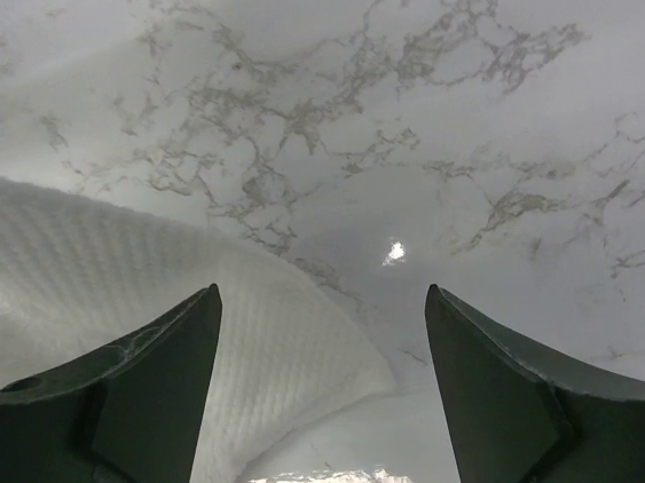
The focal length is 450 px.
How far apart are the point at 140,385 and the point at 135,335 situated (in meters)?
0.021

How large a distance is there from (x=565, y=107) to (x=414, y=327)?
12.7cm

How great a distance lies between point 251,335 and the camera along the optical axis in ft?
0.725

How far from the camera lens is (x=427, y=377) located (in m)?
0.197

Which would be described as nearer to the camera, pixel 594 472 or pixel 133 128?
pixel 594 472

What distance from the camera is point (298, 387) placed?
21.1cm

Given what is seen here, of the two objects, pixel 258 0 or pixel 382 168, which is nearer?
pixel 382 168

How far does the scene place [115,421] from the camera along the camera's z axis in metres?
0.078

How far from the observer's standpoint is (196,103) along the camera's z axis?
0.281 m

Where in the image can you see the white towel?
(134, 299)

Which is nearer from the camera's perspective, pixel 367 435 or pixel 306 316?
pixel 367 435

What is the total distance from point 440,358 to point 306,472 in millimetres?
106

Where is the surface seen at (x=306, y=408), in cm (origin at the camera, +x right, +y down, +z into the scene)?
(-0.7, 7.8, 20.9)

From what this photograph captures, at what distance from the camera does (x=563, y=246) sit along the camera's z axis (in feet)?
0.637

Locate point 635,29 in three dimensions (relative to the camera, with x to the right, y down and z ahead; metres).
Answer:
(0.149, -0.102, 0.210)

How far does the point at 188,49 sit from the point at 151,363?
25.9 centimetres

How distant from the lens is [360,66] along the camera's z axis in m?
0.251

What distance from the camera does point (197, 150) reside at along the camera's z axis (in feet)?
0.887
